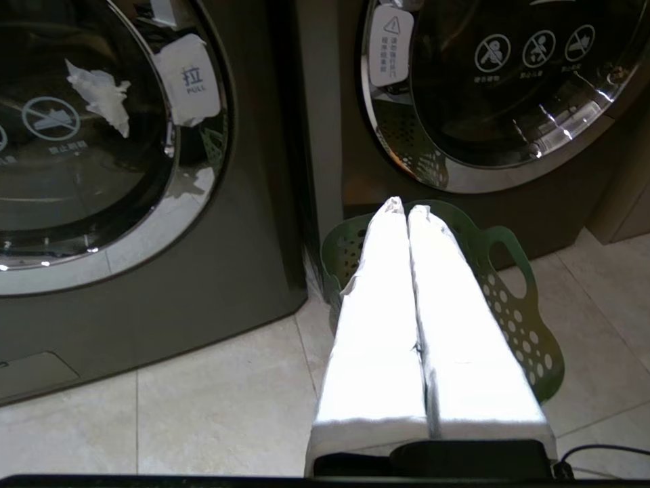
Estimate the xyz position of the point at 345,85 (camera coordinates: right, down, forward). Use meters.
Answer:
(0.027, -0.204, 0.565)

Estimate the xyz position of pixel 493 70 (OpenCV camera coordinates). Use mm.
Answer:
(236, -242, 594)

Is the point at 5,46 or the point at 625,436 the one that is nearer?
the point at 5,46

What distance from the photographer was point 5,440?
812 millimetres

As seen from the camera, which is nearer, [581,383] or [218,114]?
[218,114]

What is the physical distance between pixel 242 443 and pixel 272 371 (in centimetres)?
13.9

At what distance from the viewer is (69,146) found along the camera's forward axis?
1.765 ft

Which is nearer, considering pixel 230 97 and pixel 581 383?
pixel 230 97

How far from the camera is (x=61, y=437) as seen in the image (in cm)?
80.8

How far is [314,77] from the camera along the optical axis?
1.845 feet

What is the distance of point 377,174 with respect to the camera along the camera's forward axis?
0.679m

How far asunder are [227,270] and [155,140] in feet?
0.870

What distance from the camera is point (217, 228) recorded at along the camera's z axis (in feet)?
2.264

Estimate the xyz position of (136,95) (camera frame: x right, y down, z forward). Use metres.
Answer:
(-0.212, -0.169, 0.519)

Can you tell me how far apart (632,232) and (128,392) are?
1.157 meters

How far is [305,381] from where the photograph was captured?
845 mm

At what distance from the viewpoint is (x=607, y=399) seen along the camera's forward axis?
2.552 ft

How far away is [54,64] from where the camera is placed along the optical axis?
47.3 cm

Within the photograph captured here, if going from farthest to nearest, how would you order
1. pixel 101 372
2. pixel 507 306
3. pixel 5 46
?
pixel 101 372
pixel 507 306
pixel 5 46

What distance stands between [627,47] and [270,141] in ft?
1.829

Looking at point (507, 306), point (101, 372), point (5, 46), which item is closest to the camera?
point (5, 46)

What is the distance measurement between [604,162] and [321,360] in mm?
677

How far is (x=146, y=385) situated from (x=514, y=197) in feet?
2.553
